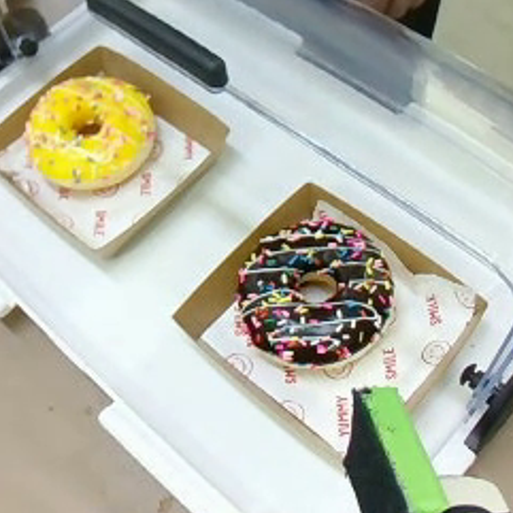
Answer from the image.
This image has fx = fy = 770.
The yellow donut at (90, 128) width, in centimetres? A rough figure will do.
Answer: 10 cm, roughly.
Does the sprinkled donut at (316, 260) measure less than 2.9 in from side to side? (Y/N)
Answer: N
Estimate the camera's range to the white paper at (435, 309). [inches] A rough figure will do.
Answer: It's roughly 17 in from the lens.
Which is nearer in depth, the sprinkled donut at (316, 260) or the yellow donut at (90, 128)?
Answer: The sprinkled donut.
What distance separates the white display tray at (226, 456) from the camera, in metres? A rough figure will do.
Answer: The white display tray at (226, 456) sits about 0.43 m away.
